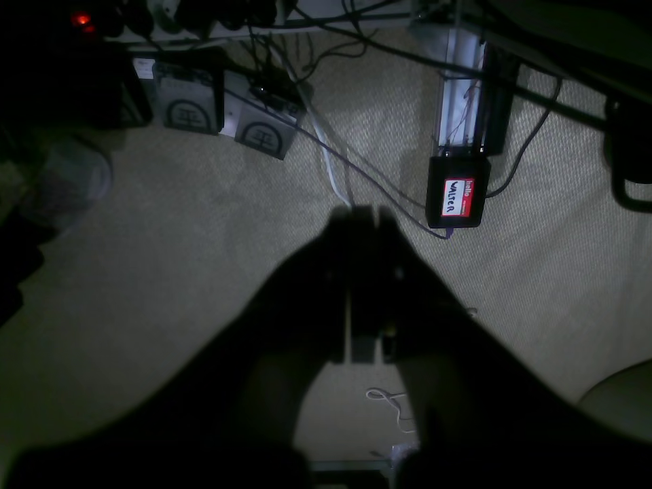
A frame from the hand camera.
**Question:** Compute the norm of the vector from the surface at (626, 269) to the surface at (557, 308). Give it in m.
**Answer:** 0.09

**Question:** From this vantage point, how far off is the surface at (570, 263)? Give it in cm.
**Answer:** 40

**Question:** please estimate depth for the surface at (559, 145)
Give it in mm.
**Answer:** 333

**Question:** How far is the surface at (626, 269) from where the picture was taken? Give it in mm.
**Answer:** 390

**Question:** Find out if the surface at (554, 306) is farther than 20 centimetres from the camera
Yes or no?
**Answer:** Yes

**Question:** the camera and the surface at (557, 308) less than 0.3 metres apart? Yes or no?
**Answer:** No

